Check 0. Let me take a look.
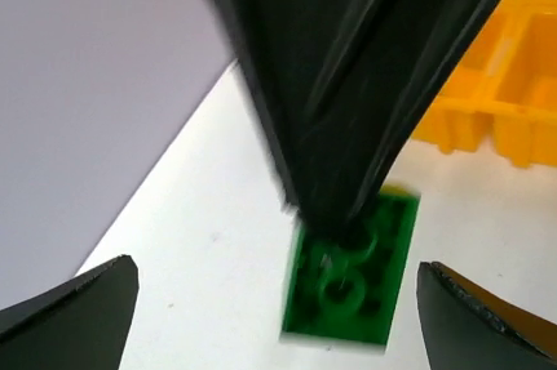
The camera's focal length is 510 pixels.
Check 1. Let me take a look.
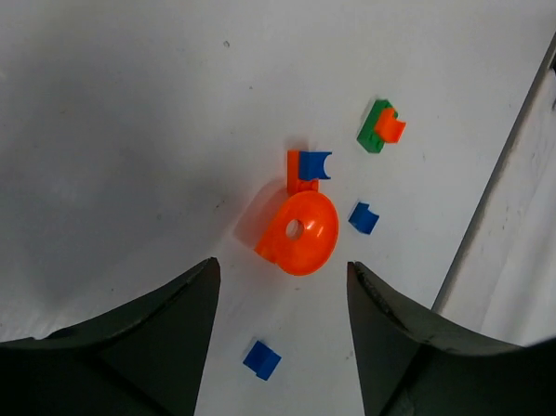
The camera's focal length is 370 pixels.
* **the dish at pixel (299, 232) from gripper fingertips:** 2 inches
